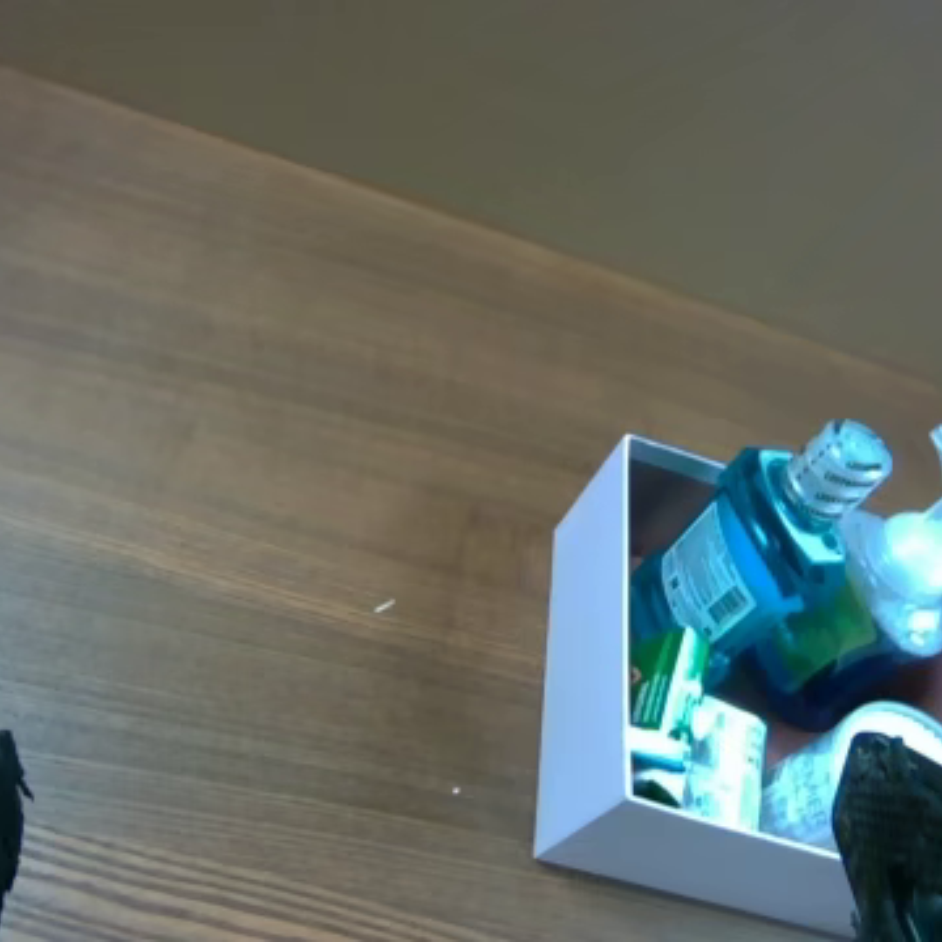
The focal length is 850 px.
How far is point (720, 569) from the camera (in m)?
0.40
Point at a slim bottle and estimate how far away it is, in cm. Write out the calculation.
Location: (749, 566)
Edges: (714, 500), (828, 601)
Size in the image = √((828 − 714)² + (601 − 500)²) = 152 px
Real size ≈ 6.8 cm
Distance from the camera = focal length × real size ÷ size in the image = 850 × 6.8 ÷ 152 = 38.0 cm
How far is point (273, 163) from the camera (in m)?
0.65
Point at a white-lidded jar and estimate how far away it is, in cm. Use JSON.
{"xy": [802, 783], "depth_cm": 38.2}
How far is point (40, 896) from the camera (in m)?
0.32
